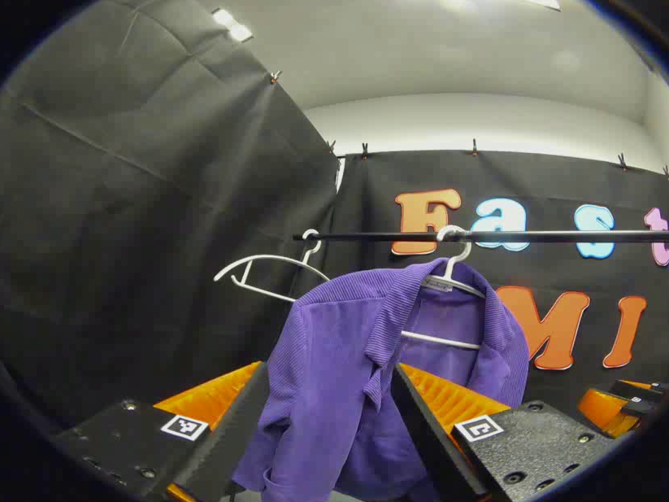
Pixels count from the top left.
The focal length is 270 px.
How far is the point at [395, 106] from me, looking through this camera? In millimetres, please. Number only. 2139
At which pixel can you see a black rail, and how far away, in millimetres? [548, 234], 257 mm
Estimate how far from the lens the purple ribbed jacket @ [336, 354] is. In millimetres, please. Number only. 302
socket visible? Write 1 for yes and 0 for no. 0
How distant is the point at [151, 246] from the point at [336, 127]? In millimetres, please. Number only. 2415
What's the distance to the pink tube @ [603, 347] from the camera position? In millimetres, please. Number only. No pink tube visible
